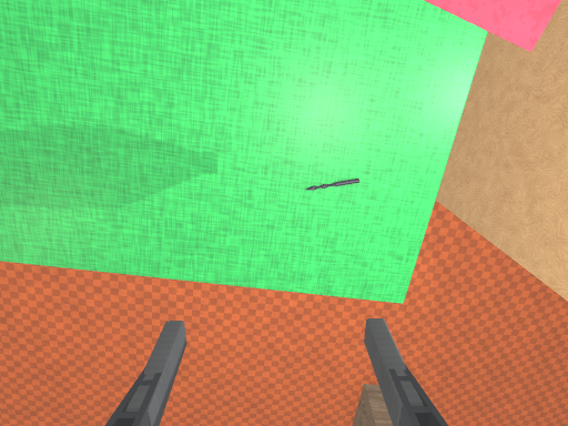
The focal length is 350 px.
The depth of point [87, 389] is four feet.
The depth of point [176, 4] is one foot.
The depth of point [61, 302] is four feet.
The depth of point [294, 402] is five feet.
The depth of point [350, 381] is four feet.
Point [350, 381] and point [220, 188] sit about four feet from each other.
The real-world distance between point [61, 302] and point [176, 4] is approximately four feet.
